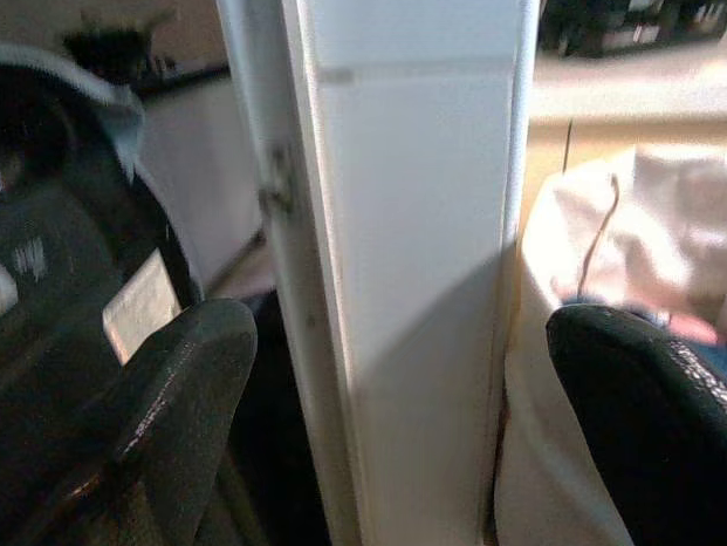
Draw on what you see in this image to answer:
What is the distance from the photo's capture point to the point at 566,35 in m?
0.664

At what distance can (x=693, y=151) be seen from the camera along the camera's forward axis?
40.8 centimetres

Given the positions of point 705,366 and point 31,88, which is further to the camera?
point 31,88

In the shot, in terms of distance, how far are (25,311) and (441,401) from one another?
1.060ft

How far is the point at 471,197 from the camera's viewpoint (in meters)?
0.318

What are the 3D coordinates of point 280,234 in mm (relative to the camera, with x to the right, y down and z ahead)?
(-62, -27, 351)

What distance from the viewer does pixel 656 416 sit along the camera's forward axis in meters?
0.067

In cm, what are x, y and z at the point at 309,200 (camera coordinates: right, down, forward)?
(-3.8, -5.0, 33.3)

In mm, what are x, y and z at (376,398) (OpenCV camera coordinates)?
(12, 117, 432)

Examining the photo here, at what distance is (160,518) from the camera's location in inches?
2.52

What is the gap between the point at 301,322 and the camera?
394 millimetres

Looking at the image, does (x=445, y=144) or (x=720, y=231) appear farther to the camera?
(x=720, y=231)

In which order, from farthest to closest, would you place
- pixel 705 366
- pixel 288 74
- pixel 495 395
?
1. pixel 495 395
2. pixel 288 74
3. pixel 705 366

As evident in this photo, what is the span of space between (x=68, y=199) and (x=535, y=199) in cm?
31.8

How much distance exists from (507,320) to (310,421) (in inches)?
8.43

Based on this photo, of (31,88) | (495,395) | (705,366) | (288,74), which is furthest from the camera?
(495,395)

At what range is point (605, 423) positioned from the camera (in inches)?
3.14

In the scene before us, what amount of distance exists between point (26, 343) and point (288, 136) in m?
0.191

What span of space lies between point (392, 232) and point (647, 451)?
0.920 ft

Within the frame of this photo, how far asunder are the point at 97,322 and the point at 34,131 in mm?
98

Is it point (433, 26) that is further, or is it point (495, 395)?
point (495, 395)

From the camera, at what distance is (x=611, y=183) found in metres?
0.411

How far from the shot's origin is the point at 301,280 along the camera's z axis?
0.372 m
